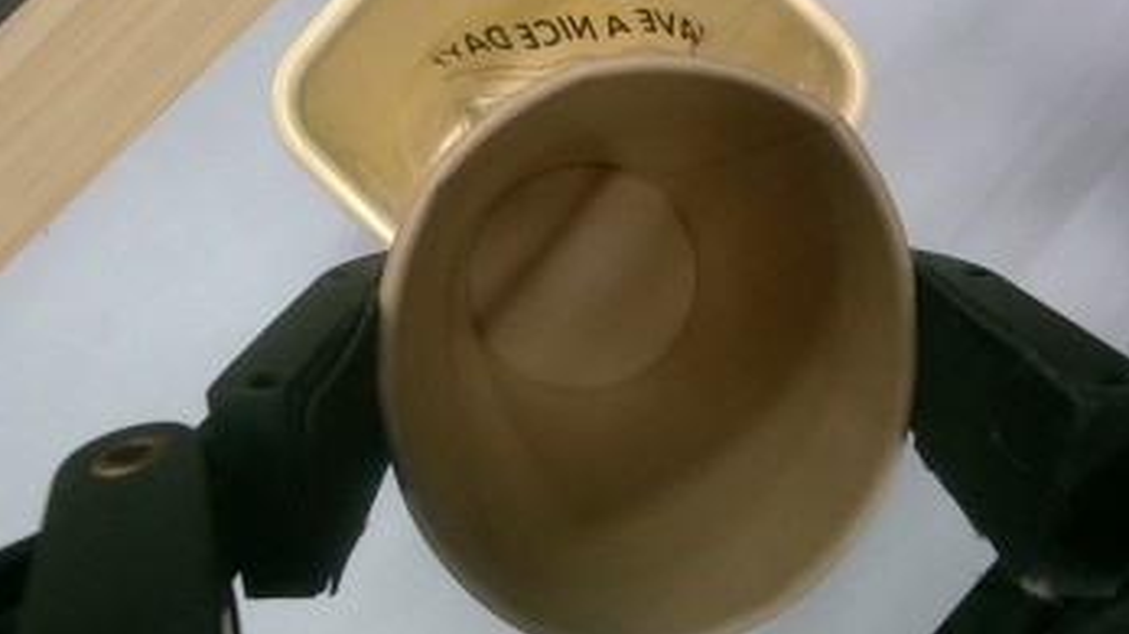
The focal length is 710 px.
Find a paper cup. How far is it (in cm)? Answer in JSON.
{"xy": [642, 349], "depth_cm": 15.6}
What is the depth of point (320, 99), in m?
0.25
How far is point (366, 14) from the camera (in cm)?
24.4
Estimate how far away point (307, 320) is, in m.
0.08
